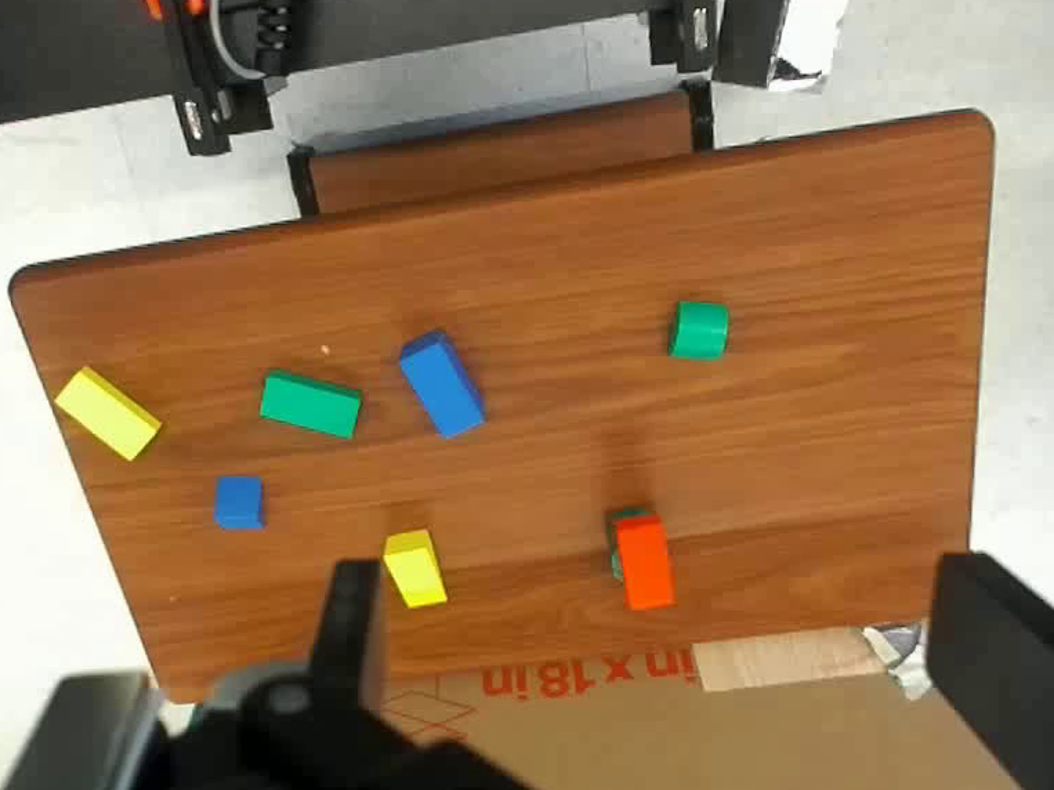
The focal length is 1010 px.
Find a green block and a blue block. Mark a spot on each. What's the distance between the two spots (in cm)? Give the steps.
Green block: at (308, 403), depth ≈ 64.6 cm
Blue block: at (431, 365), depth ≈ 61.1 cm
Offset in the image plane ≈ 8.3 cm
Depth offset = 64.6 − 61.1 = 3.5 cm
Straight-line distance = √(offset in the image plane² + depth offset²) = √(8.3² + 3.5²) = 9.0 cm
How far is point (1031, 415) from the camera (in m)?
1.432
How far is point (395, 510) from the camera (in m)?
0.698
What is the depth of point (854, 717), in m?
0.782
